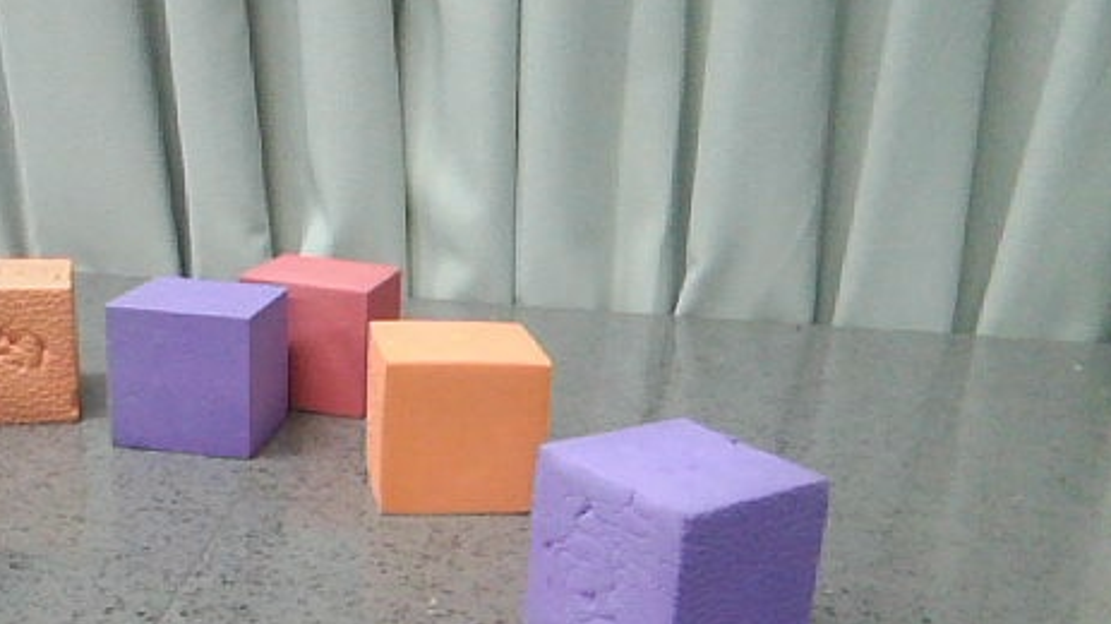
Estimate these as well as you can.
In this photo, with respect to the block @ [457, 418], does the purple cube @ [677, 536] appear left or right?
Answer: Right
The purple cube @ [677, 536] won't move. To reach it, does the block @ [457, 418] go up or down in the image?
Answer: Down
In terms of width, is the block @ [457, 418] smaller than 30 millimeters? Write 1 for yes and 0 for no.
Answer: 0
